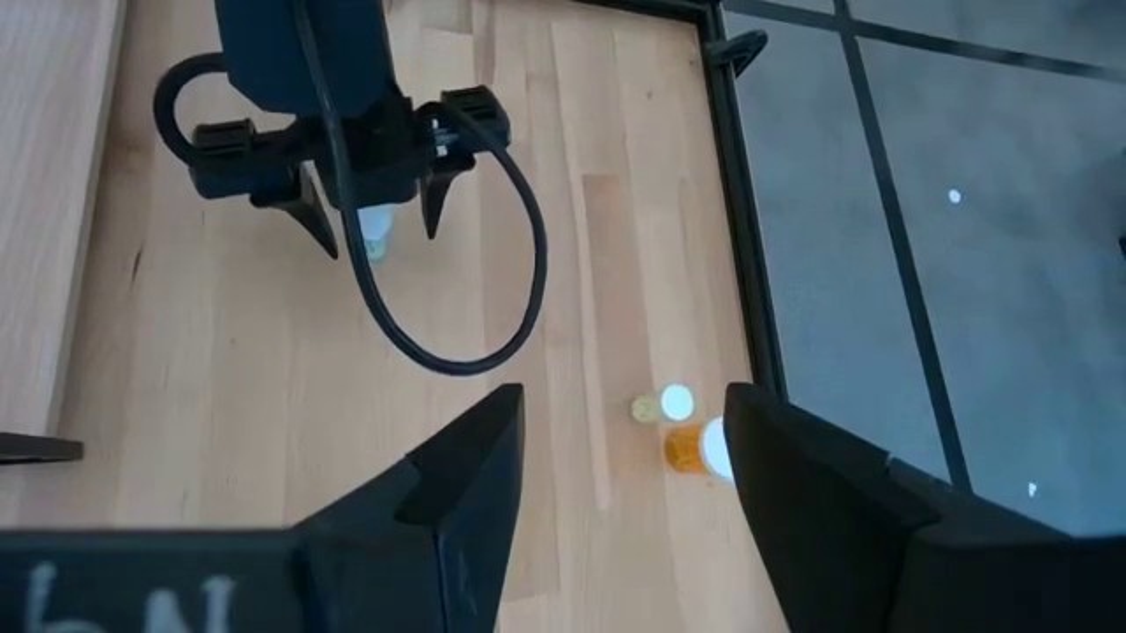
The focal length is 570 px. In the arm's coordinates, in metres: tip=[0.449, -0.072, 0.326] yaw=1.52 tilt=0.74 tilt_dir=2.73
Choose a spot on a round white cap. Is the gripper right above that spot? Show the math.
Round white cap: pixel (709, 445)
Where the gripper would land: (435, 482)
Error right in the image ≈ 0.188 m
Error up in the image ≈ 0.026 m
Image right, in the arm's axes = (cos(yaw), sin(yaw)) = (cos(1.52), sin(1.52)) = (0.051, 0.999)
Image up, in the arm's axes = (-sin(yaw), cos(yaw)) = (-0.999, 0.051)
Move = error right · image right + error up · image up = 0.188 · (0.051, 0.999) + 0.026 · (-0.999, 0.051) = (-0.016, 0.189) m
Goal = tip + move = (0.449, -0.072) + (-0.016, 0.189) = (0.433, 0.117) m
Length of the move = √((-0.016)² + 0.189²) = 0.190 m
Lined up (within 0.02 m)? 0.190 ≥ 0.02, so no
